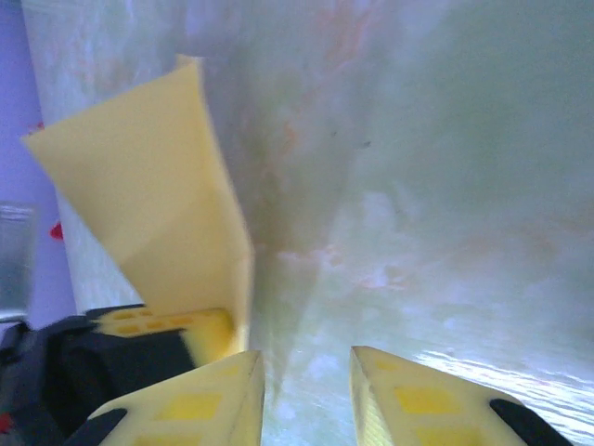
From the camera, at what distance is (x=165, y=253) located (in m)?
0.17

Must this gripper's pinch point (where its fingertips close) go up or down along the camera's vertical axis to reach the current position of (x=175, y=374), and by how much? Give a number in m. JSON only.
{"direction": "down", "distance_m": 0.031}

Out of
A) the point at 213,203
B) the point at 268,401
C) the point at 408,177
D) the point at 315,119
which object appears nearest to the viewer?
the point at 408,177

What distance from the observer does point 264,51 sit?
0.17m

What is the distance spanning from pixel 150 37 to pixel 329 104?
0.18 meters

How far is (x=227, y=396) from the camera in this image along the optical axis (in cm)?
6.8

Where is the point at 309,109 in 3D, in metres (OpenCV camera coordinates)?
(0.004, -0.049, 0.155)

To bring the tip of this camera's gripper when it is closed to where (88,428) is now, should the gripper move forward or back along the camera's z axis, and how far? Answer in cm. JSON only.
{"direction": "back", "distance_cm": 3.4}

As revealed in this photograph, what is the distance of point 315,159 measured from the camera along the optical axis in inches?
6.17

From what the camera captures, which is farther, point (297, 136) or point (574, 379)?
point (297, 136)

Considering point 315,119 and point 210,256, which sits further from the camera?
point 210,256

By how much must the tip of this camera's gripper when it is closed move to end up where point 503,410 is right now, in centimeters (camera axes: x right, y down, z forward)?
(3.3, -0.5, -3.3)

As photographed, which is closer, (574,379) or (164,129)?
(574,379)

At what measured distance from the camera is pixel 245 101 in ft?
0.61

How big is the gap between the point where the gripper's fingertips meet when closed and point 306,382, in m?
0.10

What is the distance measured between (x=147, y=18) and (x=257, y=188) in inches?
6.54

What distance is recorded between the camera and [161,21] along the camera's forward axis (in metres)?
0.24

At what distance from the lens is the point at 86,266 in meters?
0.48

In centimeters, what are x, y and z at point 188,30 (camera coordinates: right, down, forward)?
(-6.7, -11.6, 21.6)

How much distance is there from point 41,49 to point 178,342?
1.786 ft

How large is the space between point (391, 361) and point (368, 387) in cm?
1.2

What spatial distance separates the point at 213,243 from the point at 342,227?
6.9 centimetres

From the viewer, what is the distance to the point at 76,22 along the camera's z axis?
369 millimetres

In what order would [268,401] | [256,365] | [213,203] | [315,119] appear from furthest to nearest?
[268,401], [213,203], [315,119], [256,365]

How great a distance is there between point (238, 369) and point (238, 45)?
0.16 meters

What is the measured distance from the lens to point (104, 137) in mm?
159

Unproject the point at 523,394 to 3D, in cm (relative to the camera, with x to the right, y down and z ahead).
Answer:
(6.8, 5.2, 10.9)
